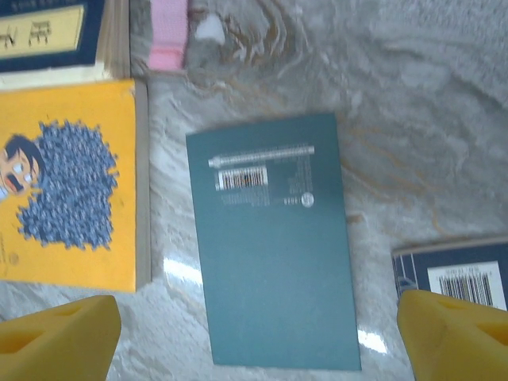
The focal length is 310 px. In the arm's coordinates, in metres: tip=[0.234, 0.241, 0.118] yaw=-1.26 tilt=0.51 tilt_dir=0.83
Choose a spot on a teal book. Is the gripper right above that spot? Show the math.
Teal book: pixel (274, 254)
Where the gripper would land: (299, 250)
Offset right in the picture ≈ -0.016 m
Offset up in the picture ≈ -0.003 m
Picture right, in the arm's axes = (cos(yaw), sin(yaw)) = (cos(-1.26), sin(-1.26)) = (0.306, -0.952)
Picture up, in the arm's axes = (-sin(yaw), cos(yaw)) = (0.952, 0.306)
Move = offset right × picture right + offset up × picture up = -0.016 × (0.306, -0.952) + (-0.003) × (0.952, 0.306) = (-0.008, 0.014) m
New position = tip + move = (0.234, 0.241) + (-0.008, 0.014) = (0.226, 0.255) m
Distance to move = √((-0.008)² + 0.014²) = 0.016 m
Lined up (within 0.02 m)? 0.016 < 0.02, so yes
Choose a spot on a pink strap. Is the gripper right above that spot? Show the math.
Pink strap: pixel (168, 32)
Where the gripper would land: (299, 250)
Offset right in the picture ≈ -0.084 m
Offset up in the picture ≈ 0.143 m
Picture right, in the arm's axes = (cos(yaw), sin(yaw)) = (cos(-1.26), sin(-1.26)) = (0.306, -0.952)
Picture up, in the arm's axes = (-sin(yaw), cos(yaw)) = (0.952, 0.306)
Move = offset right × picture right + offset up × picture up = -0.084 × (0.306, -0.952) + 0.143 × (0.952, 0.306) = (0.110, 0.124) m
New position = tip + move = (0.234, 0.241) + (0.110, 0.124) = (0.344, 0.365) m
Distance to move = √(0.110² + 0.124²) = 0.166 m
Lined up (within 0.02 m)? 0.166 ≥ 0.02, so no
